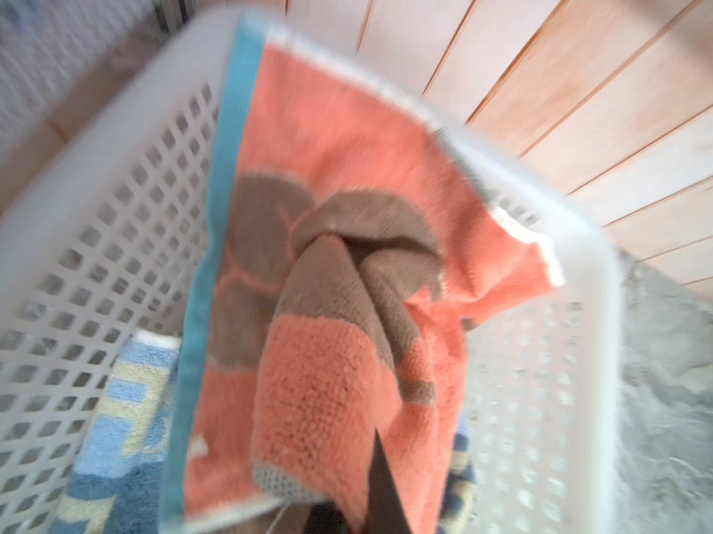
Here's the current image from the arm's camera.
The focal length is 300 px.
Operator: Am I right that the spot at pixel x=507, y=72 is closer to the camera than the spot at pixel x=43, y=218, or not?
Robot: No.
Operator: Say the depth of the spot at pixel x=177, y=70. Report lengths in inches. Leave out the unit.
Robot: 5.4
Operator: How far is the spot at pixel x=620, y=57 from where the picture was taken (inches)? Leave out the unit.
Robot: 8.6
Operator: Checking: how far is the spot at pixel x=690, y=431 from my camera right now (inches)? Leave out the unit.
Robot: 11.9
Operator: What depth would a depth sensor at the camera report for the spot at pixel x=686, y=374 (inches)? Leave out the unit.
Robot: 12.7
